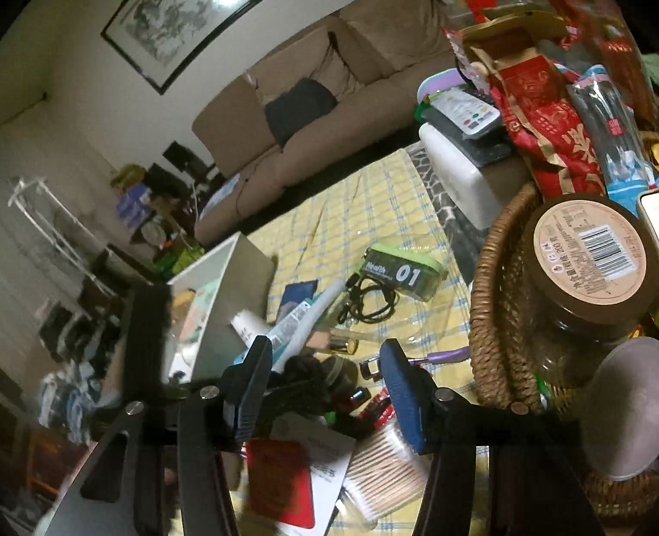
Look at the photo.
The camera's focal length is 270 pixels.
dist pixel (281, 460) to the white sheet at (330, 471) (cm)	5.7
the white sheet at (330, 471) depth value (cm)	18.1
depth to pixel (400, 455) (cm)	16.3
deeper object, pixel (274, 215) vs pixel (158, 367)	pixel (274, 215)
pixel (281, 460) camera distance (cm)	20.9
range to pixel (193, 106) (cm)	145.7
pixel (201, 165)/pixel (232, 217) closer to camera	pixel (232, 217)
